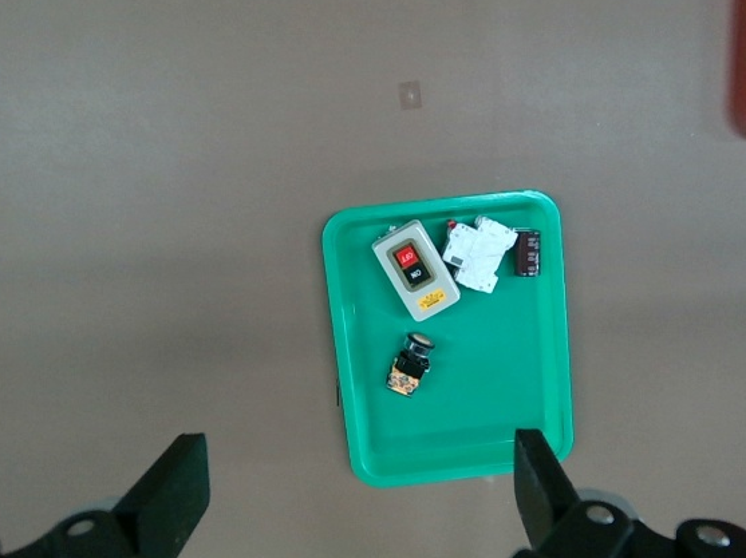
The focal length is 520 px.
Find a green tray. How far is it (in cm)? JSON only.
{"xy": [497, 379], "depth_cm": 62.2}
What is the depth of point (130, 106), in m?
0.568
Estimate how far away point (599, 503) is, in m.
0.108
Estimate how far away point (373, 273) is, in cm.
59.9
